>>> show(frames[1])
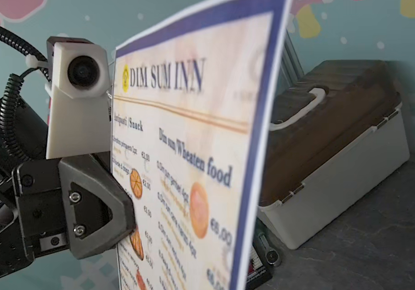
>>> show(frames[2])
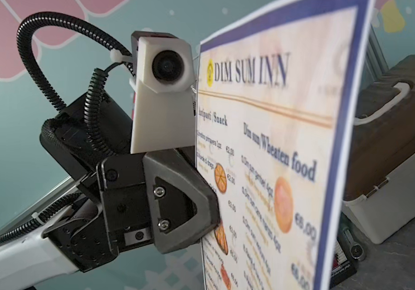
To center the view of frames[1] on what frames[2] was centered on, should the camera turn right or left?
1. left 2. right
1
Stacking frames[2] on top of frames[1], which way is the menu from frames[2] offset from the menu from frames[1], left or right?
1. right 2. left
1
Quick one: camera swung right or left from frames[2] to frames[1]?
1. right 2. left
1
